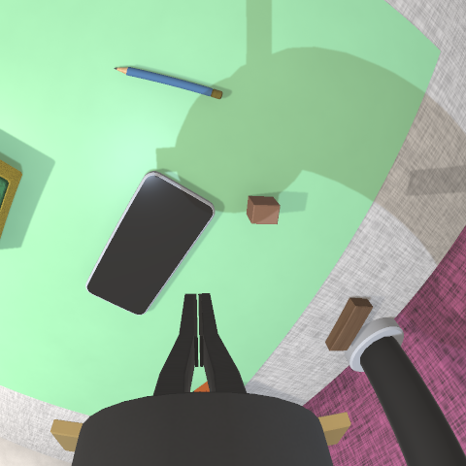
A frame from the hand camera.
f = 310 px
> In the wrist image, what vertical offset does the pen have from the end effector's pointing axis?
Nudge it 0.107 m up.
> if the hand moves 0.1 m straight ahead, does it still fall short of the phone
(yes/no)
Yes
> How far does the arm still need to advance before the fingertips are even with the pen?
0.129 m more.
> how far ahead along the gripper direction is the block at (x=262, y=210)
The block at (x=262, y=210): 0.116 m.
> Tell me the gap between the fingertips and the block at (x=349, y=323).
0.266 m, roughly.
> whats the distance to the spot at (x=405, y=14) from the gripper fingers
0.321 m in a straight line.
